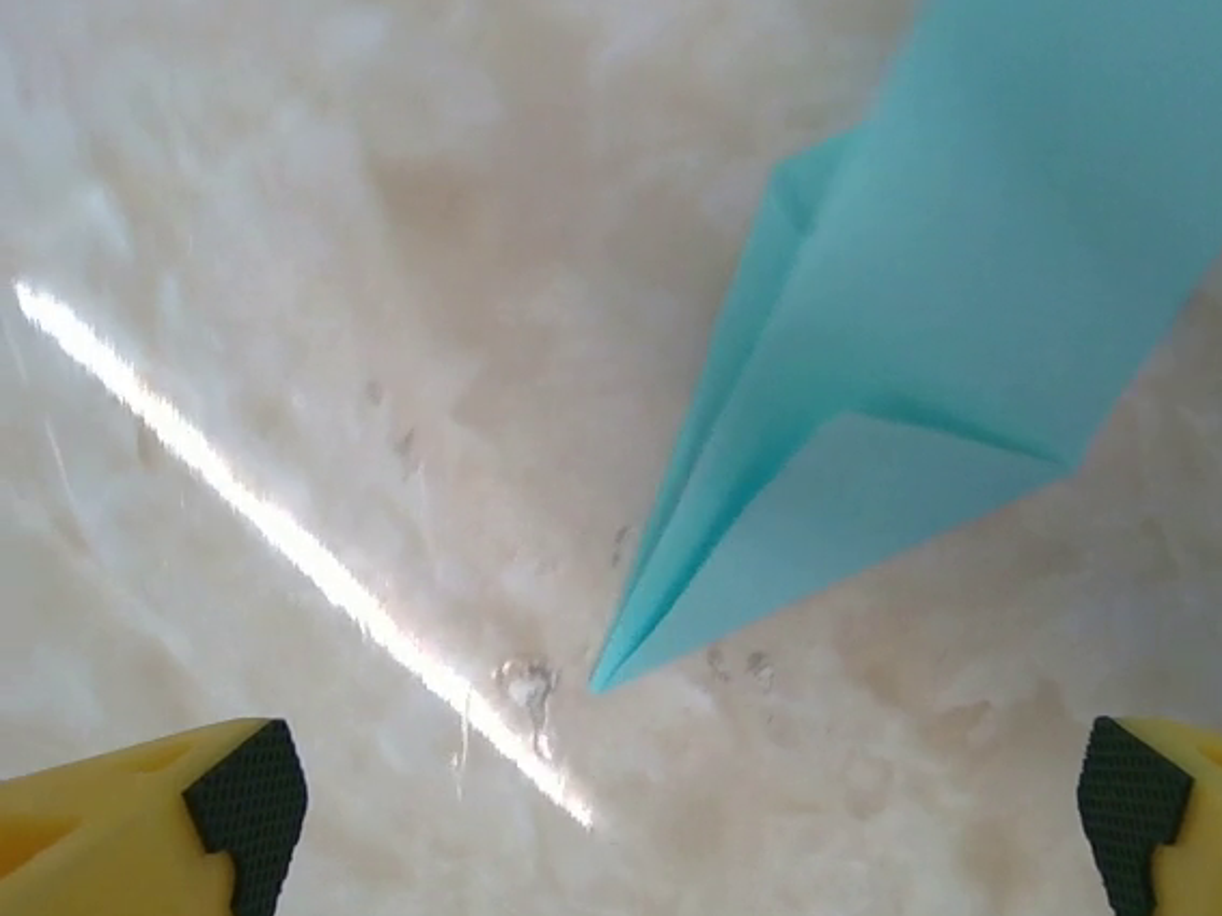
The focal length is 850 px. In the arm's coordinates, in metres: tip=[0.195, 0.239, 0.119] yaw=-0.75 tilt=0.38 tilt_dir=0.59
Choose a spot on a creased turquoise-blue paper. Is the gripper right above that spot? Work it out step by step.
Creased turquoise-blue paper: pixel (964, 270)
Spot straight below the gripper: (649, 550)
Error right in the picture ≈ 0.076 m
Error up in the picture ≈ 0.067 m
Picture right, in the arm's axes = (cos(yaw), sin(yaw)) = (cos(-0.75), sin(-0.75)) = (0.732, -0.682)
Picture up, in the arm's axes = (-sin(yaw), cos(yaw)) = (0.682, 0.732)
Move = error right · picture right + error up · picture up = 0.076 · (0.732, -0.682) + 0.067 · (0.682, 0.732) = (0.101, -0.003) m
New position = tip + move = (0.195, 0.239) + (0.101, -0.003) = (0.296, 0.236) m
Length of the move = √(0.101² + (-0.003)²) = 0.101 m
Lined up (within 0.02 m)? 0.101 ≥ 0.02, so no
